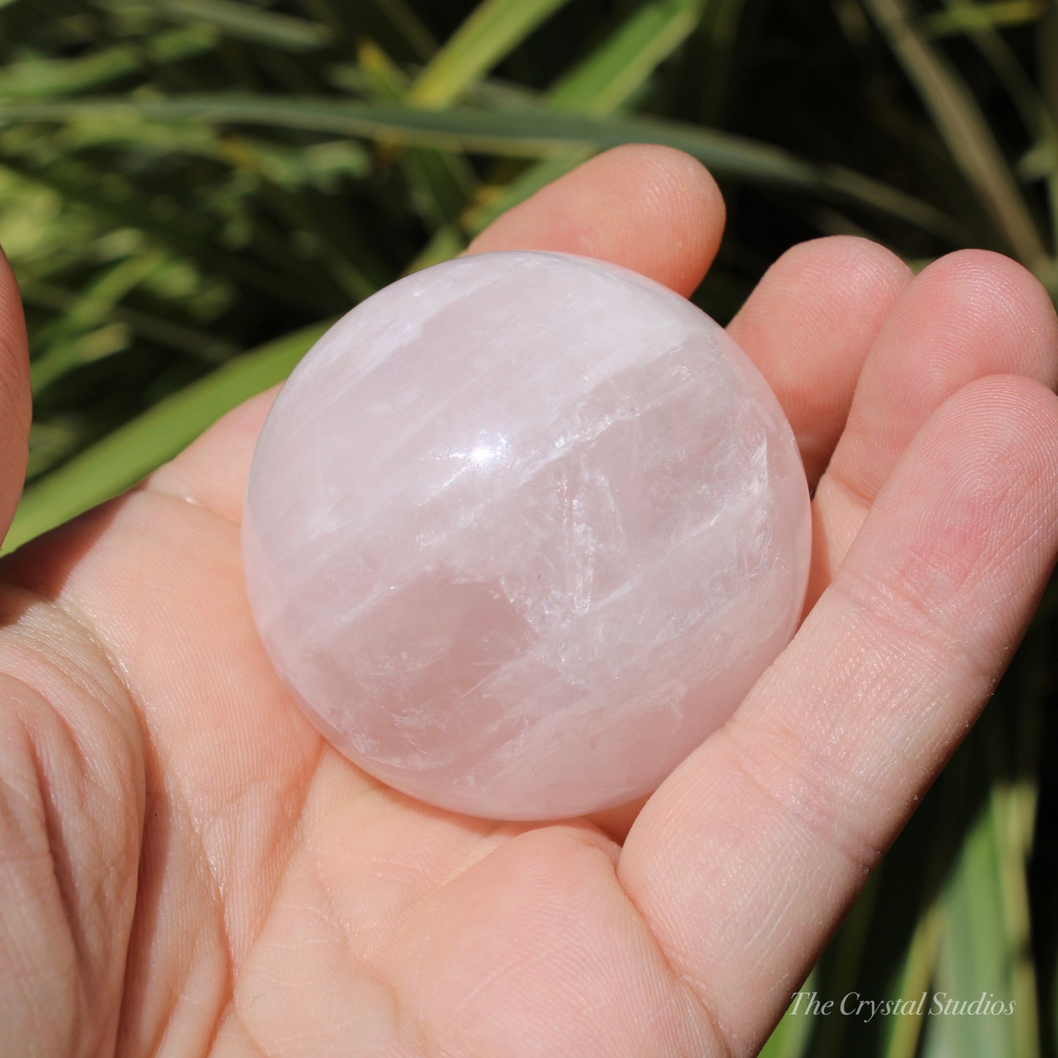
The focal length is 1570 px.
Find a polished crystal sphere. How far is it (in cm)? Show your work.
Pixel: (526, 535)
Endpoints: (335, 747), (712, 323)
Apparent size = sqrt((712 - 335)**2 + (747 - 323)**2) = 567 px
True size ~ 5.8 cm
Depth = focal length * true size / apparent size = 1570 * 5.8 / 567 = 16.1 cm
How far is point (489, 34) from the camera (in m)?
0.214
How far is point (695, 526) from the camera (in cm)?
15.9
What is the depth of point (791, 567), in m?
0.165
